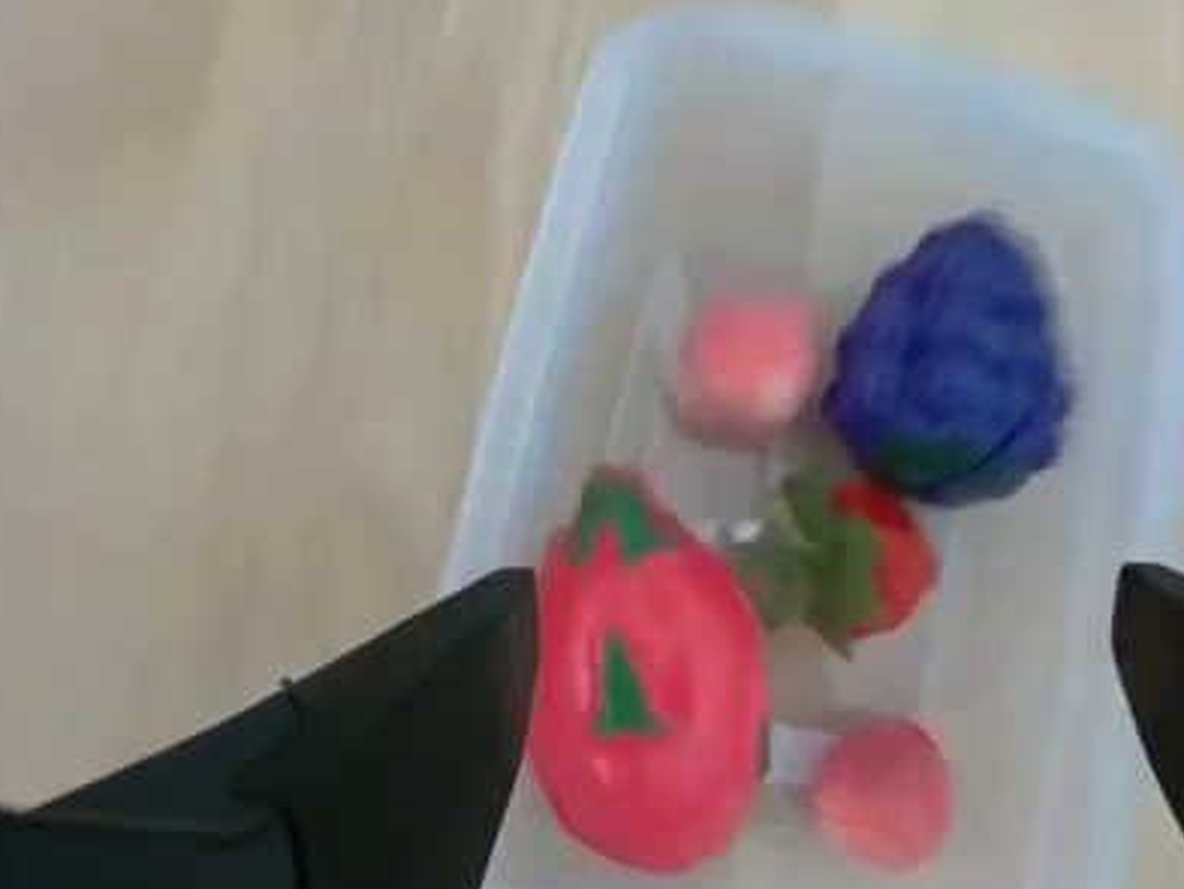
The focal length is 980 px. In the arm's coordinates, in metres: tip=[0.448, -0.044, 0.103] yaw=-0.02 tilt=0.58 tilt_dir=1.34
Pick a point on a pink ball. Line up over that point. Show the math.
Pink ball: at (748, 354)
Where the gripper would land: (741, 621)
Gap right in the picture ≈ 0.003 m
Gap up in the picture ≈ 0.053 m
Picture right, in the arm's axes = (cos(yaw), sin(yaw)) = (cos(-0.02), sin(-0.02)) = (1.000, -0.020)
Picture up, in the arm's axes = (-sin(yaw), cos(yaw)) = (0.020, 1.000)
Move = gap right × picture right + gap up × picture up = 0.003 × (1.000, -0.020) + 0.053 × (0.020, 1.000) = (0.004, 0.053) m
Goal = tip + move = (0.448, -0.044) + (0.004, 0.053) = (0.452, 0.009) m
Length of the move = √(0.004² + 0.053²) = 0.053 m
Lined up before moving (within 0.02 m)? 0.053 ≥ 0.02, so no
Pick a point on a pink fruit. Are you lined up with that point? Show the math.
Pink fruit: at (884, 779)
Where the gripper would land: (741, 621)
Gap right in the picture ≈ 0.033 m
Gap up in the picture ≈ -0.030 m
Picture right, in the arm's axes = (cos(yaw), sin(yaw)) = (cos(-0.02), sin(-0.02)) = (1.000, -0.020)
Picture up, in the arm's axes = (-sin(yaw), cos(yaw)) = (0.020, 1.000)
Move = gap right × picture right + gap up × picture up = 0.033 × (1.000, -0.020) + (-0.030) × (0.020, 1.000) = (0.032, -0.031) m
Goal = tip + move = (0.448, -0.044) + (0.032, -0.031) = (0.480, -0.075) m
Length of the move = √(0.032² + (-0.031)²) = 0.045 m
Lined up (within 0.02 m)? 0.045 ≥ 0.02, so no
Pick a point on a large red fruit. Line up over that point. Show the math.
Large red fruit: at (649, 694)
Where the gripper would land: (741, 621)
Gap right in the picture ≈ -0.017 m
Gap up in the picture ≈ -0.012 m
Picture right, in the arm's axes = (cos(yaw), sin(yaw)) = (cos(-0.02), sin(-0.02)) = (1.000, -0.020)
Picture up, in the arm's axes = (-sin(yaw), cos(yaw)) = (0.020, 1.000)
Move = gap right × picture right + gap up × picture up = -0.017 × (1.000, -0.020) + (-0.012) × (0.020, 1.000) = (-0.017, -0.012) m
Goal = tip + move = (0.448, -0.044) + (-0.017, -0.012) = (0.431, -0.056) m
Length of the move = √((-0.017)² + (-0.012)²) = 0.021 m
Lined up before moving (within 0.02 m)? 0.021 ≥ 0.02, so no
